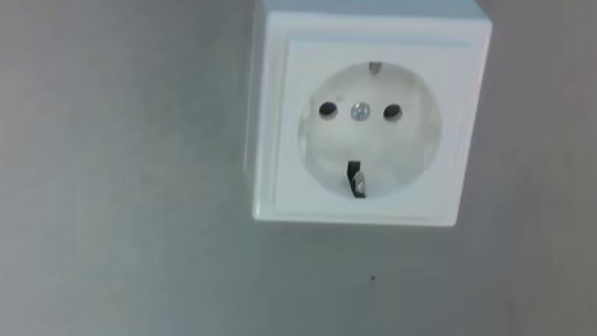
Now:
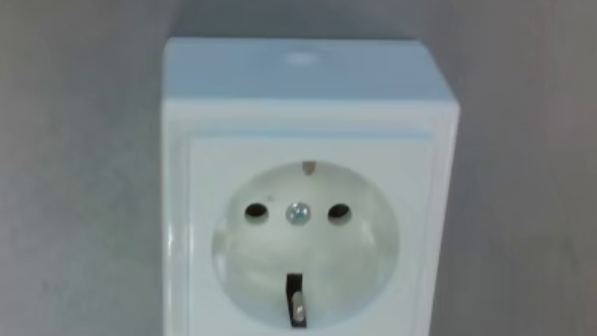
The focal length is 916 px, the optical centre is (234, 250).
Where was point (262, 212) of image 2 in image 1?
[332, 110]
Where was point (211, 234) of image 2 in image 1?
[298, 120]
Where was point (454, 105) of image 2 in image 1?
[489, 23]
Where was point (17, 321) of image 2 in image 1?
[118, 209]
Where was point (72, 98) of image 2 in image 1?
[177, 22]
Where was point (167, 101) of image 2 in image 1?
[271, 13]
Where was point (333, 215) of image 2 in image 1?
[387, 114]
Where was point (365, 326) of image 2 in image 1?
[411, 197]
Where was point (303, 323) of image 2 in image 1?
[363, 194]
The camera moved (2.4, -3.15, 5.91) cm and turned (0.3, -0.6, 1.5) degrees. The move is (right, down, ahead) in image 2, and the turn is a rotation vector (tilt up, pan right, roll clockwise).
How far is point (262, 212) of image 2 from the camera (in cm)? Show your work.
In image 1: (332, 110)
Lens distortion: small
Without the rotation = (332, 110) rotated by (-0.3, 0.6, -1.5) degrees = (338, 112)
Parallax in y = 112 - 212 = -100 px
Pixels from centre = 112 - 250 = -138 px
Depth = (focal length * move down - pixels from centre * move ahead) / parallax = (916 * (-3.15) - (-138) * 5.91) / (-100) = (-2885.4 - (-815.58)) / (-100) = -2069.82 / (-100) = 20.7 cm
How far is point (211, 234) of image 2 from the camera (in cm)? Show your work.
In image 1: (298, 120)
Lens distortion: small
Without the rotation = (298, 120) rotated by (-0.3, 0.6, -1.5) degrees = (304, 123)
Parallax in y = 123 - 234 = -111 px
Pixels from centre = 123 - 250 = -127 px
Depth = (focal length * move down - pixels from centre * move ahead) / parallax = (916 * (-3.15) - (-127) * 5.91) / (-111) = (-2885.4 - (-750.57)) / (-111) = -2134.83 / (-111) = 19.2 cm
